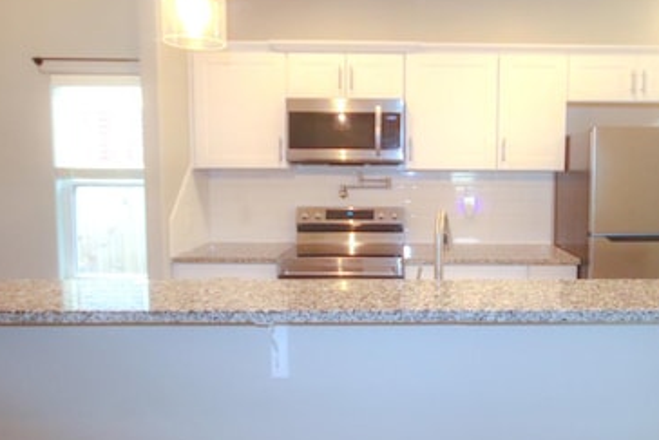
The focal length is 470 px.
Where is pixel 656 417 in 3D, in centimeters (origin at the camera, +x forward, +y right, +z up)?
(113, 89, -54)

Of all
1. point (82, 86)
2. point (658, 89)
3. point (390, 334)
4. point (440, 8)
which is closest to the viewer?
point (390, 334)

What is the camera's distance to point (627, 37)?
2.80 meters

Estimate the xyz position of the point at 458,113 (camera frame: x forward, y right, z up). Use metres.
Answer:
(2.86, 0.83, 0.68)

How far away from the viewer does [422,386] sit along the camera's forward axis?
1.24 meters

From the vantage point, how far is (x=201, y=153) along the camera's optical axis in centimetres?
320

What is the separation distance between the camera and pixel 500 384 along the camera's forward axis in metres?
1.20

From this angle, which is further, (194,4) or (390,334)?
(194,4)

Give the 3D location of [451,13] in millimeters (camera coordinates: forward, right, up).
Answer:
(3058, 842, 1397)

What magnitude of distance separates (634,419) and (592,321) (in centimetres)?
42

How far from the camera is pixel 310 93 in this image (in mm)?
3019

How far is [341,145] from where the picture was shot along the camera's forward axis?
293 centimetres

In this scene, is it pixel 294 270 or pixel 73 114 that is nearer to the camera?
pixel 294 270

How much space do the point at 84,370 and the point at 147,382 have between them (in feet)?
0.56

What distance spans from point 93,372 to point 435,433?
0.93 metres

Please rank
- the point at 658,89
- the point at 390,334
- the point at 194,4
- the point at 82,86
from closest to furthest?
the point at 390,334 → the point at 194,4 → the point at 658,89 → the point at 82,86

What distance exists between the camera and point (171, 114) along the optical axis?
2985 mm

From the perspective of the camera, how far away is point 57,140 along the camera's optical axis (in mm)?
3702

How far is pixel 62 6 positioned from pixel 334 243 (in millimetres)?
2400

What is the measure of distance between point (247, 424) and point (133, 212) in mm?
2683

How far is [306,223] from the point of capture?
334cm

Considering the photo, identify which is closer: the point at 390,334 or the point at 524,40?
the point at 390,334

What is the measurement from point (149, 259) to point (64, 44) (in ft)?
5.56
